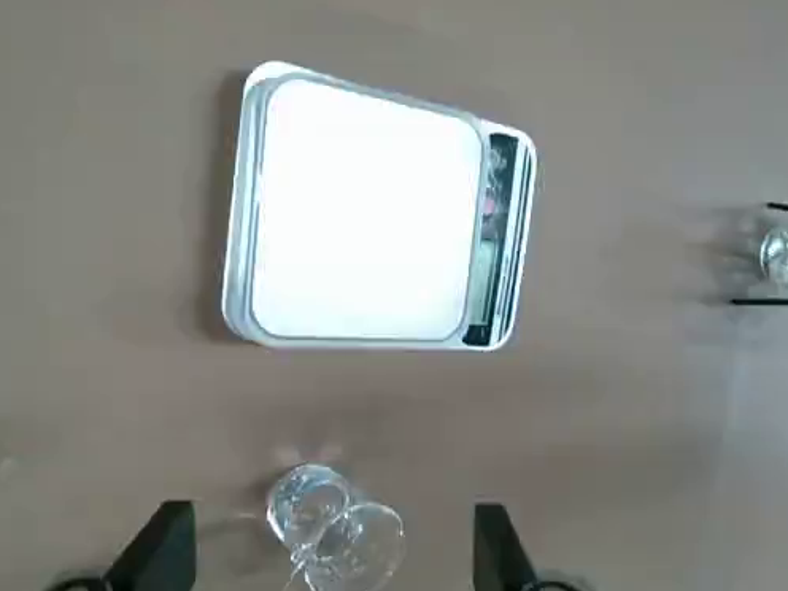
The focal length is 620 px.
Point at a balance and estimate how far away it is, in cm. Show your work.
Pixel: (367, 212)
Edges: (363, 347), (394, 93)
Apparent span = √((394 − 363)² + (347 − 93)²) = 256 px
Actual span ≈ 14.3 cm
Distance = focal length × actual span ÷ apparent span = 620 × 14.3 ÷ 256 = 34.6 cm
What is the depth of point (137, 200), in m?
0.316
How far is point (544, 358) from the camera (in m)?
0.469
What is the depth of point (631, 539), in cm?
55.3
